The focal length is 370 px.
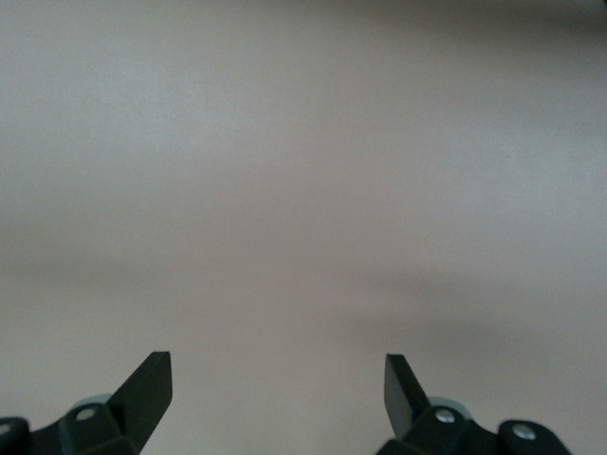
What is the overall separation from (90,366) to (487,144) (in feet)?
2.36

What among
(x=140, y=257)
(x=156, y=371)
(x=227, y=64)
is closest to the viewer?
(x=156, y=371)

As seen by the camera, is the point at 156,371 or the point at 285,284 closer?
the point at 156,371

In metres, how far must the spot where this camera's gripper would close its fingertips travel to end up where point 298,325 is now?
0.43

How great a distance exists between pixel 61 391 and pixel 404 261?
59.9 centimetres

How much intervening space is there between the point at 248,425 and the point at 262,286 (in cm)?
23.9

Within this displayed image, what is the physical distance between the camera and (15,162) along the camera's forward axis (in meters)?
0.55

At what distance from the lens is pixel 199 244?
569 millimetres

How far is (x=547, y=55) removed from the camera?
531mm

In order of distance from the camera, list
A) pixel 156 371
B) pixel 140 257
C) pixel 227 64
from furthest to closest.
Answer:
pixel 140 257, pixel 227 64, pixel 156 371

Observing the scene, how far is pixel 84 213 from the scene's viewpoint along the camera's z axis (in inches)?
22.16

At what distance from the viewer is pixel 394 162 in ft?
1.81

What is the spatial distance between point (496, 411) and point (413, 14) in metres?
0.64

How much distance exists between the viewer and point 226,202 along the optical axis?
56.0 centimetres

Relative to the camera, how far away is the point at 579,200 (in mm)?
559

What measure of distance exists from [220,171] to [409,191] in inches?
11.32

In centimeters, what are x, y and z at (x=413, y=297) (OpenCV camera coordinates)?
(16.9, 10.8, 57.9)

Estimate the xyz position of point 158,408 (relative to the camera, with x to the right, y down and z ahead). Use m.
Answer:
(-0.056, 0.068, 0.138)

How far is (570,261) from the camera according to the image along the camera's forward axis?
571mm

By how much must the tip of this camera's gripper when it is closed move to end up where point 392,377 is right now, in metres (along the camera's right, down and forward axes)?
(0.042, -0.005, -0.030)

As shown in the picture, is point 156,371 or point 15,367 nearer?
point 156,371

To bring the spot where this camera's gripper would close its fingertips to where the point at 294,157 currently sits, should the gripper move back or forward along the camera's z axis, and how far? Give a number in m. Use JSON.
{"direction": "forward", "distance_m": 0.388}

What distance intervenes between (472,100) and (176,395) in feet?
2.15

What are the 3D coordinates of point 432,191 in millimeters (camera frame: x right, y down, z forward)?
(194, -56, 558)

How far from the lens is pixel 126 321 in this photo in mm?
585

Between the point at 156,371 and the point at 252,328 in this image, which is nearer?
the point at 156,371

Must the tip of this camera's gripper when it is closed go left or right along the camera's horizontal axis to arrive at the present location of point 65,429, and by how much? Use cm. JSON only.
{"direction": "left", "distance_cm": 5.5}
